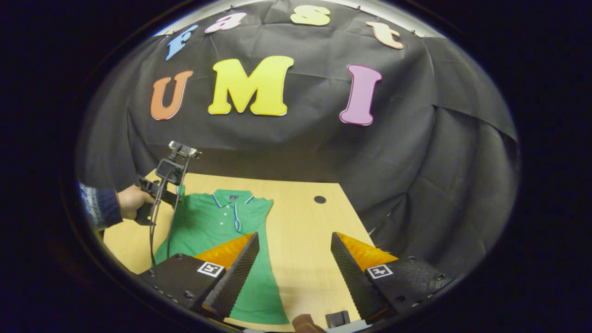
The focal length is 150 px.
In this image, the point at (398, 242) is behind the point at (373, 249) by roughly 52.1 cm.
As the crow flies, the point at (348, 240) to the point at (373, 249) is 2.9 cm.
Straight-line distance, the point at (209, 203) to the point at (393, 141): 88.6 cm.
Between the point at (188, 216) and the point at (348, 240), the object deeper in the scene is the point at (188, 216).
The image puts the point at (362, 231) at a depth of 47.2 cm.
